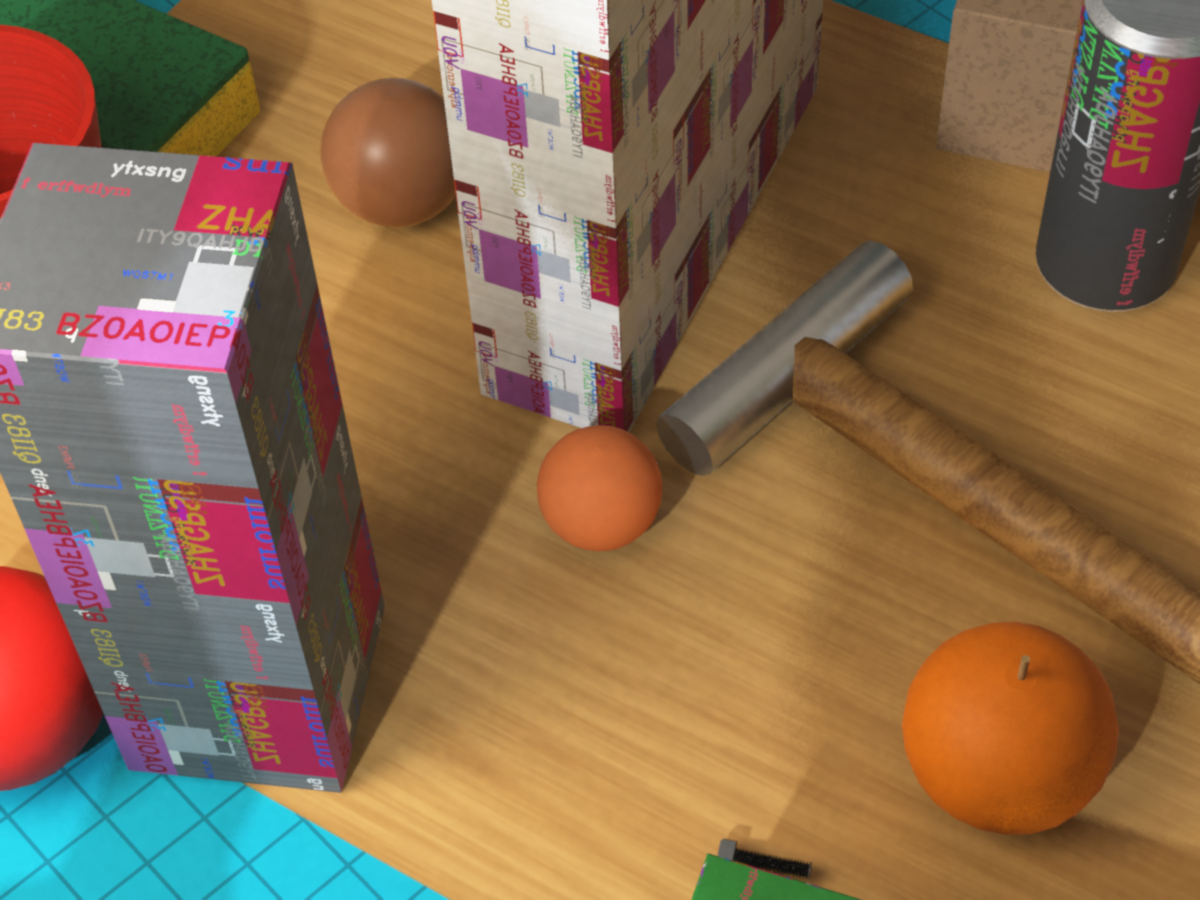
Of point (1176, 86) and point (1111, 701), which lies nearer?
point (1111, 701)

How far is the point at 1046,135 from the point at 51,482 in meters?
0.431

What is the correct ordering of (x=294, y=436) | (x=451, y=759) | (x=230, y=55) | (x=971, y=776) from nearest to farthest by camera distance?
(x=294, y=436)
(x=971, y=776)
(x=451, y=759)
(x=230, y=55)

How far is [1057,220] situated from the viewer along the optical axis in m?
0.776

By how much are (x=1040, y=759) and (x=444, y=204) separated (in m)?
0.324

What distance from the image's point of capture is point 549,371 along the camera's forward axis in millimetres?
753

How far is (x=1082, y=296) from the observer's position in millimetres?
790

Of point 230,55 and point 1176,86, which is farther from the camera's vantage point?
point 230,55

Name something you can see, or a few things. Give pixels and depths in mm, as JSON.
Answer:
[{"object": "ball", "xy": [599, 488], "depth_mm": 708}]

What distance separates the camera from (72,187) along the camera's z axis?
0.555 meters

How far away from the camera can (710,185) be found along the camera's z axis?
767mm

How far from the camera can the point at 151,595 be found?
60.4cm

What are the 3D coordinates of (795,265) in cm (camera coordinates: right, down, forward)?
(7.5, -7.0, 81.6)

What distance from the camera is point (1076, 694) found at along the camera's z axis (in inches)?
24.99

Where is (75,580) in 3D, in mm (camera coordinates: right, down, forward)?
(-148, 37, 603)

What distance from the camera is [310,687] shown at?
2.078 feet

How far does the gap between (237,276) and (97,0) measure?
380 mm

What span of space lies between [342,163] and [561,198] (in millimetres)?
150
